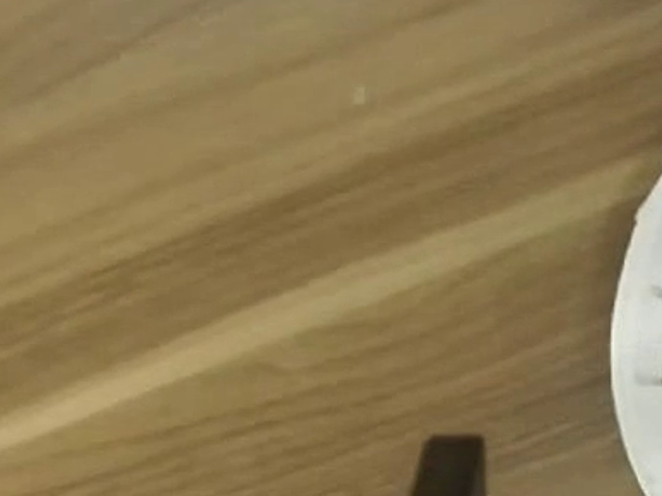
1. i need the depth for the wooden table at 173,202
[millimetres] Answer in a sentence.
From where the picture was taken, the wooden table at 173,202 is about 343 mm away.
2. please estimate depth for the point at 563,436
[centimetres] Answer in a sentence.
The range from the camera to the point at 563,436 is 35.5 cm.
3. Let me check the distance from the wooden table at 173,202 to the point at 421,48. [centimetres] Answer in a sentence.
A string stretched from the wooden table at 173,202 to the point at 421,48 would measure 7.9 cm.
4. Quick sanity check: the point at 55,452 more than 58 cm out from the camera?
No.
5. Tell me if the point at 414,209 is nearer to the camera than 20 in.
Yes.
